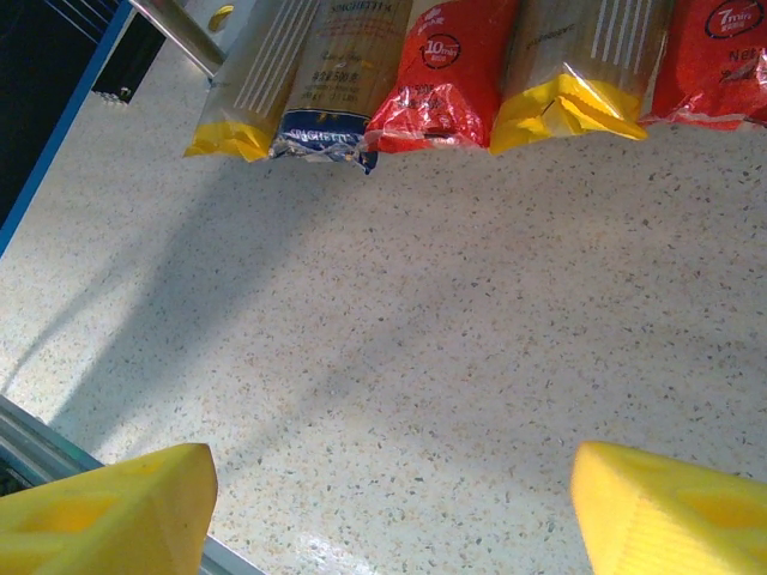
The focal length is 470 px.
Operator: can u tell if the pasta boxes located at 450,72 is left or right of gripper
(A) right
(B) left
Robot: (A)
Operator: From the tips of the fingers, how far forward along the approach axis is the pasta boxes located at 450,72?
(A) 12.3 inches
(B) 7.9 inches
Robot: (B)
